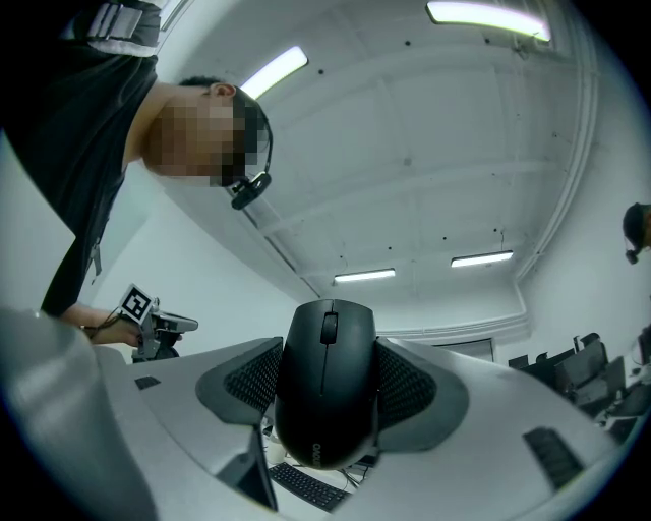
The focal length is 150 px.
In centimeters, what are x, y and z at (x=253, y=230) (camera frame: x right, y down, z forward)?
(-155.3, -63.9, 299.1)

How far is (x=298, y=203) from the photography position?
103.50 inches

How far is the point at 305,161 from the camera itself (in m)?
2.036

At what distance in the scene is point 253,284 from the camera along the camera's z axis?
8.886 feet

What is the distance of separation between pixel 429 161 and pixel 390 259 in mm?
2003

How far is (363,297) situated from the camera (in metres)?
4.149

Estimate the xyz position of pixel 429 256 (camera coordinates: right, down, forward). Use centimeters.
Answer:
(203.8, -8.4, 277.2)

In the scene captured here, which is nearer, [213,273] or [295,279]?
[213,273]

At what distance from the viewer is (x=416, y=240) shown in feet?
8.951

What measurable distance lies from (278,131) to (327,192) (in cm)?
118.2

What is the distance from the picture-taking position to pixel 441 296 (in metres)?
3.106

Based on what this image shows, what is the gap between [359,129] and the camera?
1.585 meters

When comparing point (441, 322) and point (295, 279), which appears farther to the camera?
point (295, 279)

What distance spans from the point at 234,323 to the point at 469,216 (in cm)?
435.4

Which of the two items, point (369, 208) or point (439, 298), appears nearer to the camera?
point (369, 208)

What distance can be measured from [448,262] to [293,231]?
3.403m

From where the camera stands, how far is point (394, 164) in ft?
6.033

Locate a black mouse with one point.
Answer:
(326, 392)
